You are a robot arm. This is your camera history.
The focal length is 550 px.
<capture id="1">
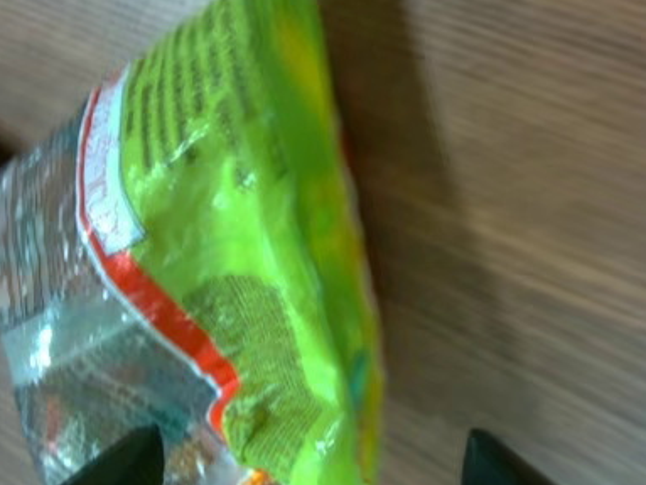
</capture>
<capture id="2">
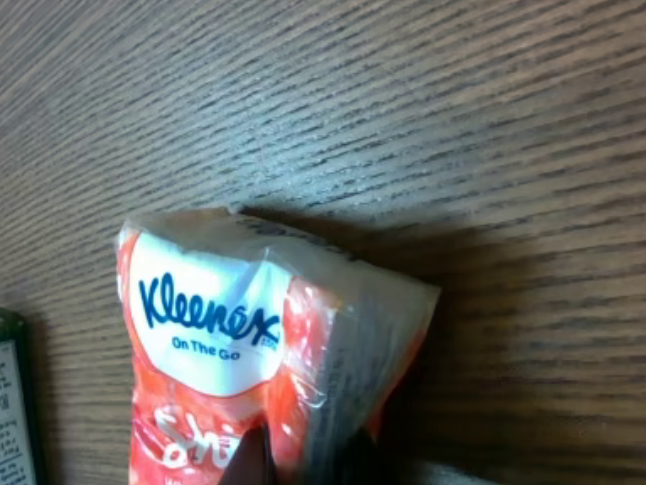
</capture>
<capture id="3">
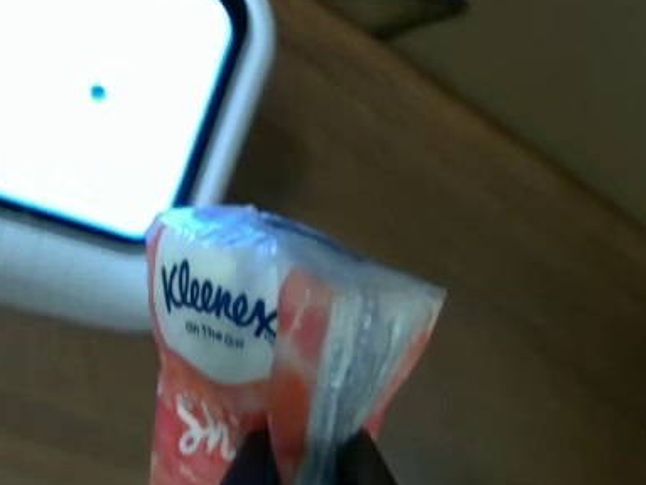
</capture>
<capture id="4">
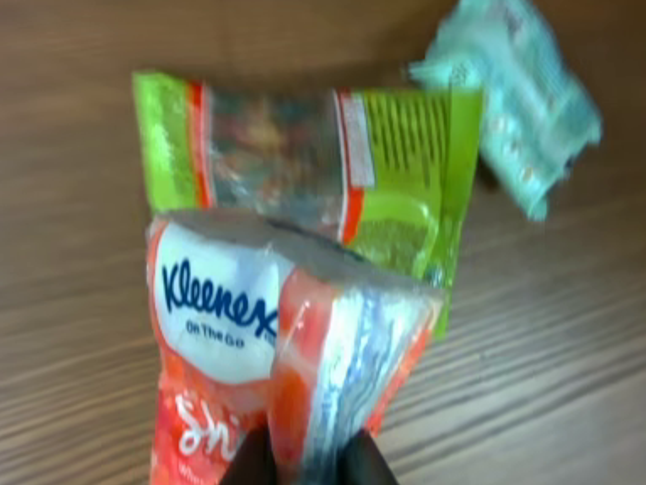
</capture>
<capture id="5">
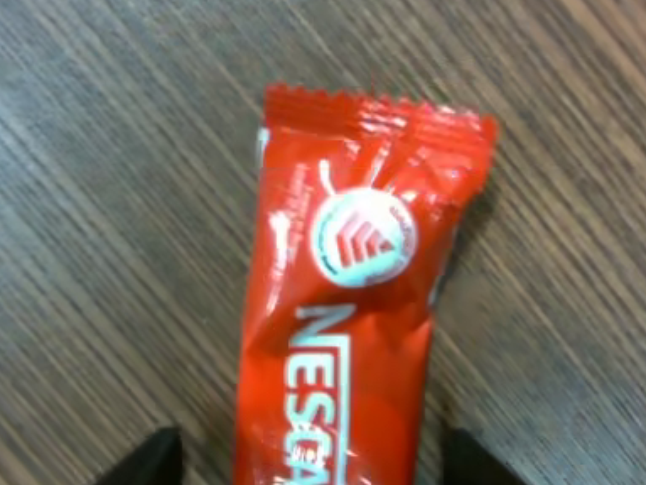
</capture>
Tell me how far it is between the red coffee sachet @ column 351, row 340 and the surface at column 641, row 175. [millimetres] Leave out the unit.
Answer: 55
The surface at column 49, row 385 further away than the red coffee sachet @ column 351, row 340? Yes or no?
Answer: Yes.
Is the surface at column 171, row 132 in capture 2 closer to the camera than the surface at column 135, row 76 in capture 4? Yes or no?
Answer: Yes.
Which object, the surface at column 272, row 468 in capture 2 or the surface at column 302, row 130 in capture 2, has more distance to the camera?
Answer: surface at column 302, row 130 in capture 2
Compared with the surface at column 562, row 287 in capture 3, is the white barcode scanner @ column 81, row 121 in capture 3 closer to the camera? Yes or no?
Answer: Yes.
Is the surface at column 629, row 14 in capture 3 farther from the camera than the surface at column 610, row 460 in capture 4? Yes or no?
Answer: No.
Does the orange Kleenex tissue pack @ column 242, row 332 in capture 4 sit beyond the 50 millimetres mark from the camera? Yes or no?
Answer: Yes.
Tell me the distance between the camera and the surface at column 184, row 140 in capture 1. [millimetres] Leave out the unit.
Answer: 106
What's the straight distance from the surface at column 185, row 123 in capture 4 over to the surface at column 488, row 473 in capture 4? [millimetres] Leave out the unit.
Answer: 311
